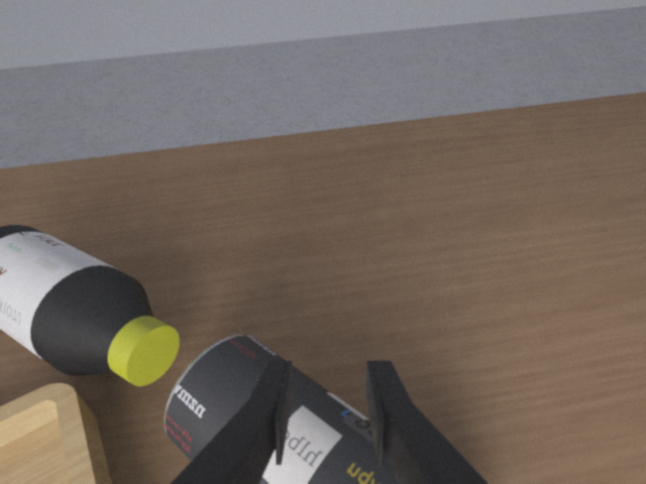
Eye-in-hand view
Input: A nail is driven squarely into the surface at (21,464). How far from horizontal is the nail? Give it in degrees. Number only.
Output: 90
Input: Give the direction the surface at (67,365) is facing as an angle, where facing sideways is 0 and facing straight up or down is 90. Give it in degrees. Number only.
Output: 3
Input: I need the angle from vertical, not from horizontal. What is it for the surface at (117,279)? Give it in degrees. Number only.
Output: 43
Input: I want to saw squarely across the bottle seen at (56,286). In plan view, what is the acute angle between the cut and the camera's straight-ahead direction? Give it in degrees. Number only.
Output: 31
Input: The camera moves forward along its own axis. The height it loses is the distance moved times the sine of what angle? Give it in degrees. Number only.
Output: 39
